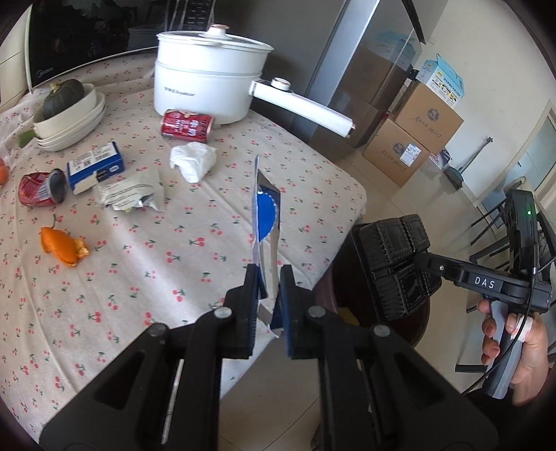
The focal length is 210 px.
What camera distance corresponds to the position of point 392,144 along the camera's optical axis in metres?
1.011

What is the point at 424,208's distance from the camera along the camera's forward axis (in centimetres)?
110.3

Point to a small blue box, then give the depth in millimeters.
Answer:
(95, 166), 218 millimeters

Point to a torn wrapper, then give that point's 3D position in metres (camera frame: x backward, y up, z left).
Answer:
(132,191), at (-0.217, 0.032, 0.163)

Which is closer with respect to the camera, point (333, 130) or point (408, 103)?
point (333, 130)

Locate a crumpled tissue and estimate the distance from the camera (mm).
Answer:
(193, 161), 264 mm

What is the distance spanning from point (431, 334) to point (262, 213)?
0.960 metres

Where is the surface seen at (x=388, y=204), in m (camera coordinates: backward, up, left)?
(-0.963, 0.072, -0.607)

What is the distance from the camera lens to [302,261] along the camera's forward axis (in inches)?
9.96

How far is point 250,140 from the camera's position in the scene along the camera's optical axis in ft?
1.281

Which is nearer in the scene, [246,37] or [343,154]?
[246,37]

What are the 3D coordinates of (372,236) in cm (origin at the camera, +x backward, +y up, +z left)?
(-18.6, -1.7, -9.8)

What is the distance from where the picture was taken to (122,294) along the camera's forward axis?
176 millimetres

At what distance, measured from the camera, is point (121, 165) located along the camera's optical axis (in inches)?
9.71

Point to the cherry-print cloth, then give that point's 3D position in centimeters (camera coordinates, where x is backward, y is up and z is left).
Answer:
[138,277], at (-19.4, -6.4, 14.0)

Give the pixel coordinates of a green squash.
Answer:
(62, 98)

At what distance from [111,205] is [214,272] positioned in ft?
0.532

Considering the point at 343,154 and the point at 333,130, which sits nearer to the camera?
the point at 333,130

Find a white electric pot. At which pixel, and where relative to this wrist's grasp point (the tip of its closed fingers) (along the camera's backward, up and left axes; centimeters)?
[208,83], offset (-16.5, 26.1, 10.1)

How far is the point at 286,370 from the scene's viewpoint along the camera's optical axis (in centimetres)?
43.3

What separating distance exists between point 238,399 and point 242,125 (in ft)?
2.045

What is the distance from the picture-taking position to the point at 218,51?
25.2 cm

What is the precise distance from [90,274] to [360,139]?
3.945ft
